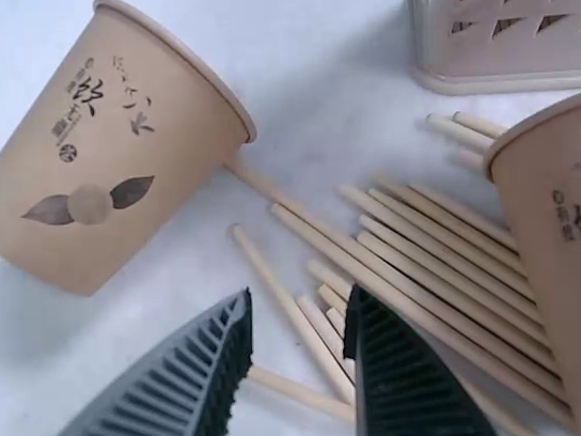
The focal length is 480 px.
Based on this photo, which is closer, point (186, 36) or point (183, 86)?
point (183, 86)

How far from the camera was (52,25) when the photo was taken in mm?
218

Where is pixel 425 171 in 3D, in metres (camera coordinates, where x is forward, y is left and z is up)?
(0.176, -0.048, 0.017)

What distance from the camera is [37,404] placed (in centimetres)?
15.8

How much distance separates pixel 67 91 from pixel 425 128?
0.401ft

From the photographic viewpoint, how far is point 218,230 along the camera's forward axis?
0.571 feet

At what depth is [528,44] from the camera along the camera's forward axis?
0.543ft

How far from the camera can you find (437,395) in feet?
0.303

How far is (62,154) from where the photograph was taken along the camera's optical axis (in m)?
0.131

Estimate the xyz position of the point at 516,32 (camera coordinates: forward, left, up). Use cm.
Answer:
(16.0, -7.3, 6.0)

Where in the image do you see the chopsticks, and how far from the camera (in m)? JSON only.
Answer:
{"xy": [409, 273], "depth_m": 0.161}

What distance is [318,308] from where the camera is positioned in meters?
0.159

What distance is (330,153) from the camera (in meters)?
0.182

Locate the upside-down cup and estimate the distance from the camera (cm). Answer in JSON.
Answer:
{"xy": [568, 273], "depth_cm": 11.5}

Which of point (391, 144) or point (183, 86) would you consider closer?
point (183, 86)

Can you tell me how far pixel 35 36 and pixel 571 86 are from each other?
0.224 m

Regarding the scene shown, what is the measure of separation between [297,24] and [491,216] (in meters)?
0.110

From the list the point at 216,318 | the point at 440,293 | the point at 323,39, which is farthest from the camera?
the point at 323,39

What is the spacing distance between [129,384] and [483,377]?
10.6 cm
